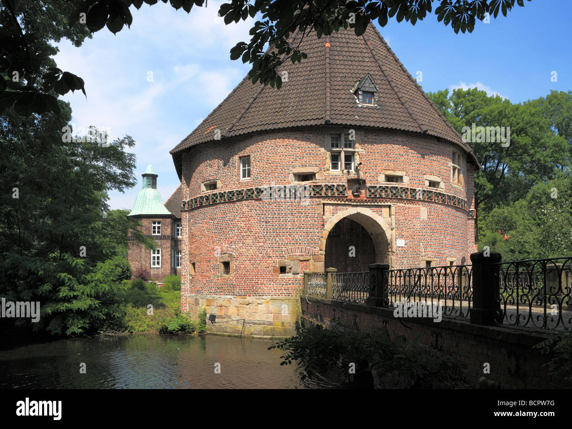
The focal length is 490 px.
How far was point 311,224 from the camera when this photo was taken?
18533mm

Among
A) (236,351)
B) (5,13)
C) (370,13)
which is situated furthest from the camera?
(236,351)

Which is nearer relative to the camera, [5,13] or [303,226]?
[5,13]

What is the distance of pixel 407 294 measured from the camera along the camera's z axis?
9581mm

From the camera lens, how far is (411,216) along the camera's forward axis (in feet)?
62.7

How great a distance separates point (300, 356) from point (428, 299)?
3.83 meters

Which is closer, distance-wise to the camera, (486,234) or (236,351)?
(236,351)

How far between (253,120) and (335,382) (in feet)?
38.1

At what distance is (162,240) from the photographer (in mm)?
48358

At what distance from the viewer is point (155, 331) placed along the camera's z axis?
21.1m

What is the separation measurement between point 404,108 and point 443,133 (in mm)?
1952

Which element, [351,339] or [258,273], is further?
[258,273]

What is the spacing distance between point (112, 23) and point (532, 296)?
5.24m

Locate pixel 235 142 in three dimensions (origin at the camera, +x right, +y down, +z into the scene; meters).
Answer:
(-2.06, -2.97, 20.01)

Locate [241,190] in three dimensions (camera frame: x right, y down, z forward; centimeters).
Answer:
(-178, -97, 1940)

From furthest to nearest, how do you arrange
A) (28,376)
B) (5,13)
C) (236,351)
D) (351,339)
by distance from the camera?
(236,351), (28,376), (351,339), (5,13)

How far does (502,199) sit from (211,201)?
74.7 feet

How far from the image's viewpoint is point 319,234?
1855 cm

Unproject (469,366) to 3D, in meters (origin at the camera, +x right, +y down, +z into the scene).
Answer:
(2.45, 2.03, 6.50)

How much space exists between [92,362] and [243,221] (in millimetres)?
7611

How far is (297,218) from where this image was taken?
61.2ft

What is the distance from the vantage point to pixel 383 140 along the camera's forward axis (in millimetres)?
18958

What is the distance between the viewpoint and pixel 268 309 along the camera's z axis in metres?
18.5
